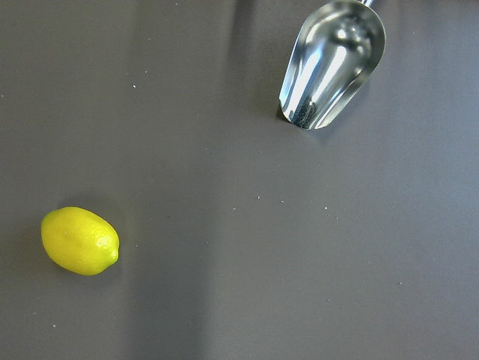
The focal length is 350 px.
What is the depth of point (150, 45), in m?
0.423
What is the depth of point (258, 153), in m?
0.408
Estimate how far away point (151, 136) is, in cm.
41.4
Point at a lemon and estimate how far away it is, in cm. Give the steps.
Location: (80, 241)
Edge pixels: (42, 241), (118, 241)
Span in the image = 118 - 42 = 76 px
Real span ≈ 7.7 cm
Depth = focal length × real span / span in the image = 350 × 7.7 / 76 = 35.5 cm
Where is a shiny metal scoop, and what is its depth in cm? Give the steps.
Location: (338, 49)
Edge pixels: (295, 43), (366, 79)
Span in the image = √((366 - 295)² + (79 - 43)²) = 80 px
Real span ≈ 9.0 cm
Depth = focal length × real span / span in the image = 350 × 9.0 / 80 = 39.4 cm
